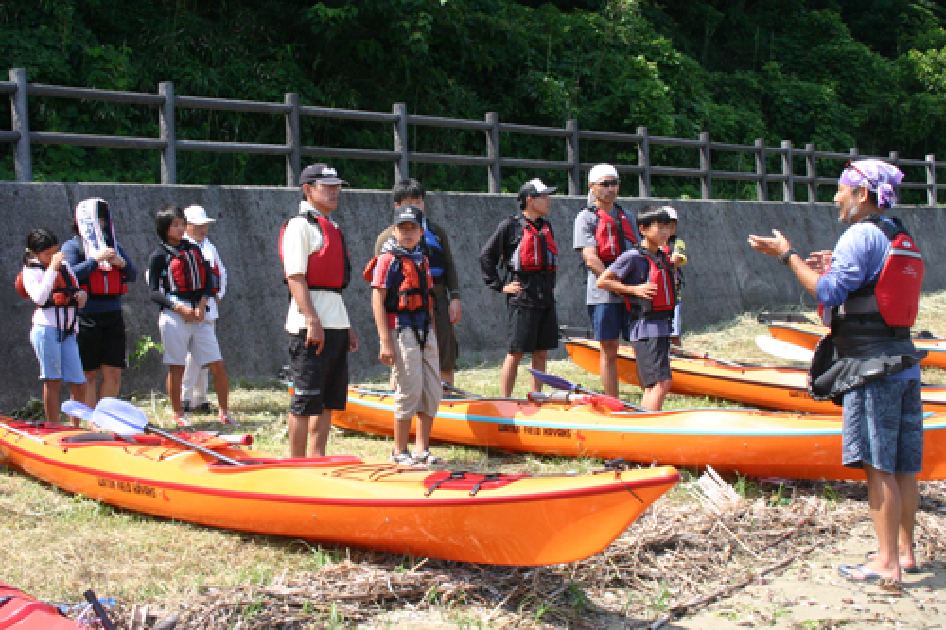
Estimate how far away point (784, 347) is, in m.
5.729
